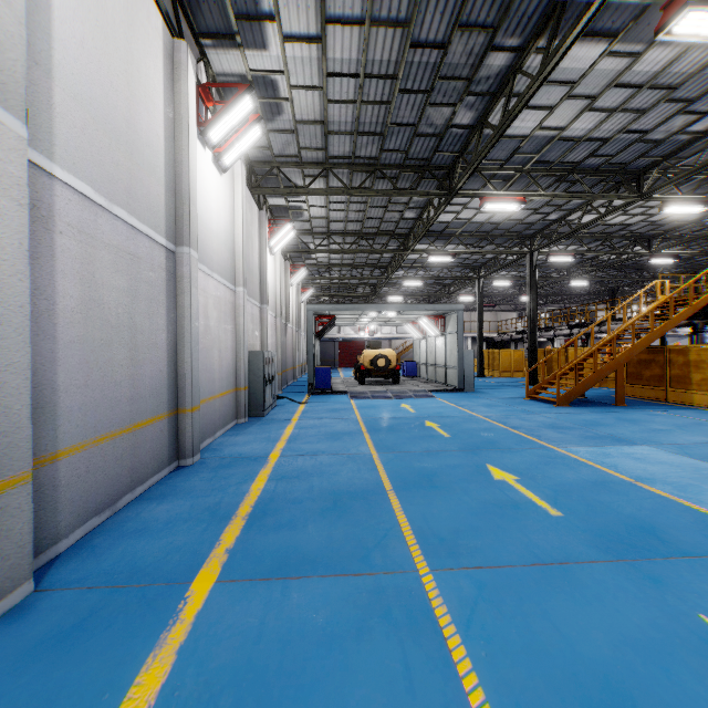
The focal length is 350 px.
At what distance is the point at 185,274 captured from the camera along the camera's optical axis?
6672mm

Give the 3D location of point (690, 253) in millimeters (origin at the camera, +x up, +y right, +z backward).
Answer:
(6266, 21083, -22156)

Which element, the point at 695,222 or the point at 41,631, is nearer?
the point at 41,631

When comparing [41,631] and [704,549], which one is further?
[704,549]

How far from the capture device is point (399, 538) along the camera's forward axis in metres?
3.98

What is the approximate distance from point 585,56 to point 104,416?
1254 centimetres

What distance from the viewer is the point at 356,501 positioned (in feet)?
16.3

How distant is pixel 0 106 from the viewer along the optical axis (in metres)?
2.88

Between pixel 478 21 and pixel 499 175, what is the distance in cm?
738

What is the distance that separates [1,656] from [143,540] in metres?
1.53

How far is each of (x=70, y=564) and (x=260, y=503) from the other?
2074 mm

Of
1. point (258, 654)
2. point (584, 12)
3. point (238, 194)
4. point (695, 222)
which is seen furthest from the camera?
point (695, 222)

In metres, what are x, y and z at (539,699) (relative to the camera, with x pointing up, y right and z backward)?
(-2.07, 1.11, -2.12)

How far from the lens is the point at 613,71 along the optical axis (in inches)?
355

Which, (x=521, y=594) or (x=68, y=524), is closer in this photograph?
(x=521, y=594)

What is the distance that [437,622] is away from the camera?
2.74 m

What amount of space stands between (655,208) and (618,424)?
14.4 meters

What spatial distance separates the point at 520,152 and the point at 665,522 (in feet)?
41.5

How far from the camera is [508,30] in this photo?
7832mm

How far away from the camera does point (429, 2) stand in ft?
23.6

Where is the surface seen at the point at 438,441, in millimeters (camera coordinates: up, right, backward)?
(-2044, 1967, -8227)

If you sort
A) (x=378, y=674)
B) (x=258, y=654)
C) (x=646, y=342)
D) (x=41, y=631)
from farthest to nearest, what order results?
1. (x=646, y=342)
2. (x=41, y=631)
3. (x=258, y=654)
4. (x=378, y=674)

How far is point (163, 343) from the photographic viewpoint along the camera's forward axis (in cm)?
611
